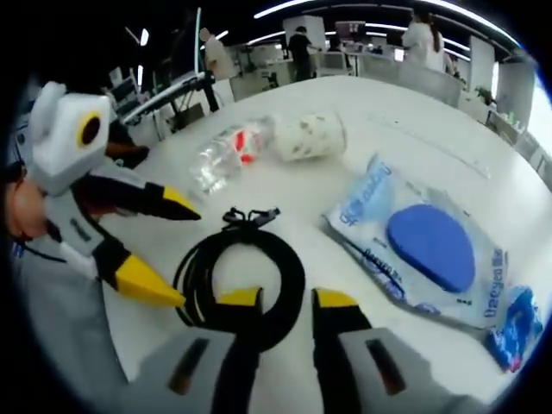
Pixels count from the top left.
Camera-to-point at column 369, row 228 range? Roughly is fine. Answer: roughly 6 inches
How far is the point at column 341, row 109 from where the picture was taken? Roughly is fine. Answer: roughly 14 inches
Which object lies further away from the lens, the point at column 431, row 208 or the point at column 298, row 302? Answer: the point at column 431, row 208
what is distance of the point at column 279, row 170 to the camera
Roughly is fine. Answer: roughly 9 inches
